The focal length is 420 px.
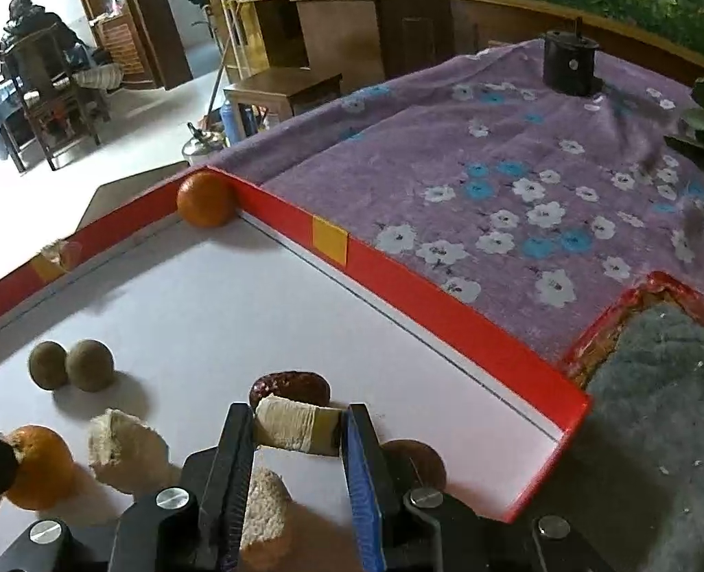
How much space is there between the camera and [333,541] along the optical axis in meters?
0.11

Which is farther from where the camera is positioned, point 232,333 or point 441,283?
point 441,283

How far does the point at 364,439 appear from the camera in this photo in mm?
96

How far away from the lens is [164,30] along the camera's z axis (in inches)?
113.05

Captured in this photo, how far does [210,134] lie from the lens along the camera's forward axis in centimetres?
184.6

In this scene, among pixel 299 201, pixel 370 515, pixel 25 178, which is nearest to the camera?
pixel 370 515

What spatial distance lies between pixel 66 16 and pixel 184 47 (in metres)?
1.50

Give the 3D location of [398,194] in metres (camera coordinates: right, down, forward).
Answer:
(0.030, -0.058, 0.265)

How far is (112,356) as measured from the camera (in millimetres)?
160

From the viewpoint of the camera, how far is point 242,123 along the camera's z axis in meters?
1.45

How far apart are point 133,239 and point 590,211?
293mm

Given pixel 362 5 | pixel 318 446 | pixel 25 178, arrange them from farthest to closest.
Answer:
pixel 25 178 > pixel 362 5 > pixel 318 446

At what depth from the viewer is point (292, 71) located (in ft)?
4.70

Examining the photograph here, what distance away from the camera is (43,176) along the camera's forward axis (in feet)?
7.45

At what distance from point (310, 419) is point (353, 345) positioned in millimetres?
69

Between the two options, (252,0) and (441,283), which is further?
(252,0)

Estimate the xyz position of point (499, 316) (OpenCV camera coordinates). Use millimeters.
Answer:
(69, 14, 190)

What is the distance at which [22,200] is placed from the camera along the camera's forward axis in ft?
6.78

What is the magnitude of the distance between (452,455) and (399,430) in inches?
0.85

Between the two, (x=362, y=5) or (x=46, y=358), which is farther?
(x=362, y=5)

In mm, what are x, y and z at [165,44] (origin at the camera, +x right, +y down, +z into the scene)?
(-1512, -2111, 2947)

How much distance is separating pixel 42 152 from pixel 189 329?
350.8 cm

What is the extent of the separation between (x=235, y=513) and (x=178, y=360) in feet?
0.38
